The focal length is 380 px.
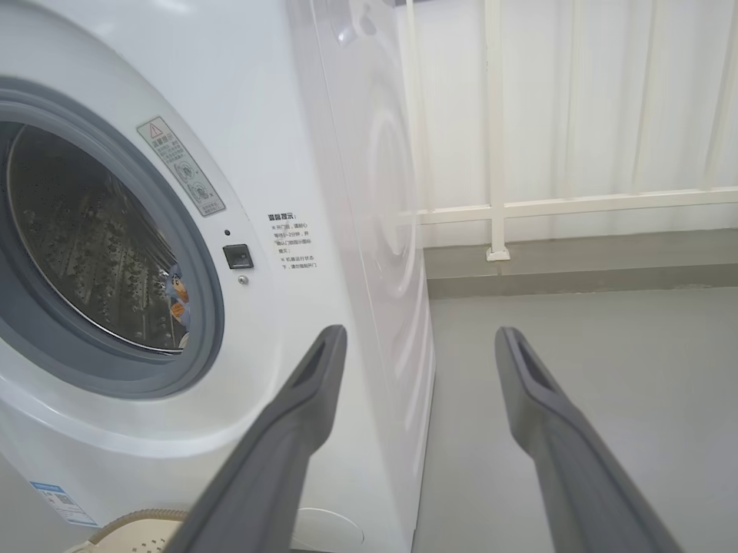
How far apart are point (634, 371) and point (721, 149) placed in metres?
0.73

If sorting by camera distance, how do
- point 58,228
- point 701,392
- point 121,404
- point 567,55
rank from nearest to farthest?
point 121,404 → point 58,228 → point 701,392 → point 567,55

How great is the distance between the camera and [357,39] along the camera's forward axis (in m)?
0.37

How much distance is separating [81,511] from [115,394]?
0.977ft

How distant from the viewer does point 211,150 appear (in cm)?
28.5

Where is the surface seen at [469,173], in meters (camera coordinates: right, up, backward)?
(0.310, 0.317, -1.150)

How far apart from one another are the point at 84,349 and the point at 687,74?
55.24 inches

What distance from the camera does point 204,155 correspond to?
306mm

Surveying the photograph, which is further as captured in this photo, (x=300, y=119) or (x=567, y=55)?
(x=567, y=55)

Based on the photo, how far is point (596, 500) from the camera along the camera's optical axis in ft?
0.18

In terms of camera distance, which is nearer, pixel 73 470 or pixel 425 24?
pixel 73 470

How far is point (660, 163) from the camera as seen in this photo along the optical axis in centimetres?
100.5

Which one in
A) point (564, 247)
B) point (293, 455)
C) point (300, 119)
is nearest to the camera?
point (293, 455)

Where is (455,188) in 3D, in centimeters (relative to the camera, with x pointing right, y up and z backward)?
(27.4, 27.6, -117.8)

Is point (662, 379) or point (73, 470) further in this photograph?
point (662, 379)

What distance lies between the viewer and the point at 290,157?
10.71 inches

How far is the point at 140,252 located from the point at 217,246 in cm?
31.6

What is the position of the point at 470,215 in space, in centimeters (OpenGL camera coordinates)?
(31.9, 19.2, -116.6)

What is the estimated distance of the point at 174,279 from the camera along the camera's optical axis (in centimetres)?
55.8

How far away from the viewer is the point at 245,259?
33.7cm

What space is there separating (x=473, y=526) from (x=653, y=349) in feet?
1.92

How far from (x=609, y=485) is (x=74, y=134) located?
15.99 inches

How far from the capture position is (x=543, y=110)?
104.0cm
